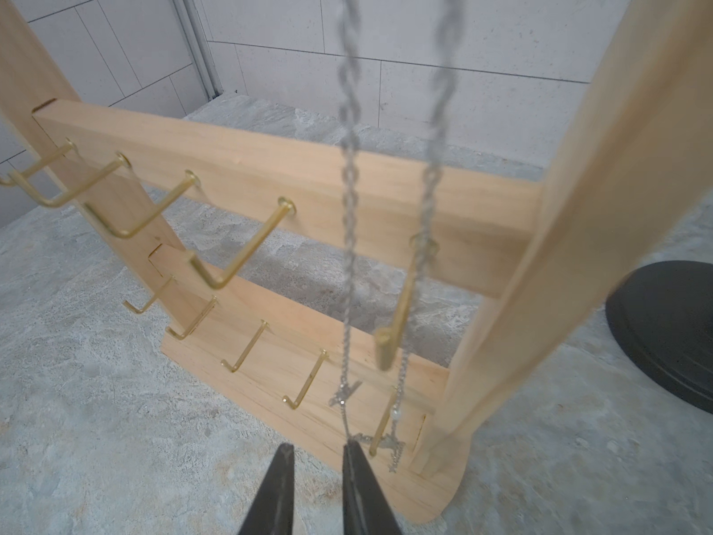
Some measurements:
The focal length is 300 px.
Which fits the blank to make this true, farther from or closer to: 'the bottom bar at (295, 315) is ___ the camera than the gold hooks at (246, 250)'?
Farther from.
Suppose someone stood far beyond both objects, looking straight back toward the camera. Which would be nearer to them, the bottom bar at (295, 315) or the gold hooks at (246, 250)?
The bottom bar.
